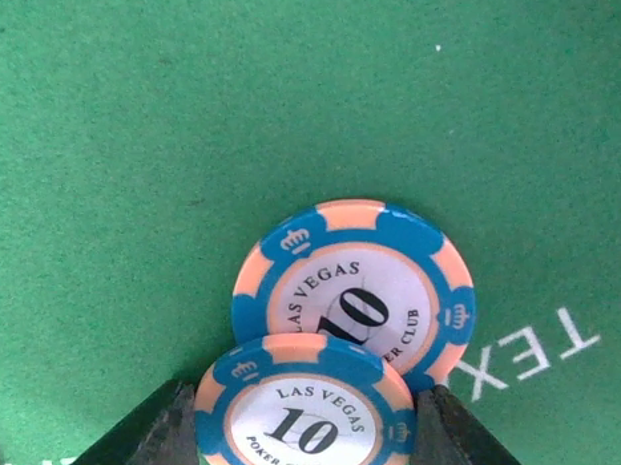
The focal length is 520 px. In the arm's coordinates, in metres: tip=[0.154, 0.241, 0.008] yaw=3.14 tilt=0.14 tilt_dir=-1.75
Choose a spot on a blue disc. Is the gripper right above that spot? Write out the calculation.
Blue disc: pixel (357, 270)
Going straight down, the gripper lands at: (309, 404)
Offset right in the image ≈ 0.008 m
Offset up in the image ≈ 0.029 m
Image right, in the arm's axes = (cos(yaw), sin(yaw)) = (cos(3.14), sin(3.14)) = (-1.000, 0.002)
Image up, in the arm's axes = (-sin(yaw), cos(yaw)) = (-0.002, -1.000)
Move = offset right × image right + offset up × image up = 0.008 × (-1.000, 0.002) + 0.029 × (-0.002, -1.000) = (-0.008, -0.029) m
New position = tip + move = (0.154, 0.241) + (-0.008, -0.029) = (0.146, 0.212) m
Length of the move = √((-0.008)² + (-0.029)²) = 0.030 m
Lined up (within 0.02 m)? 0.030 ≥ 0.02, so no
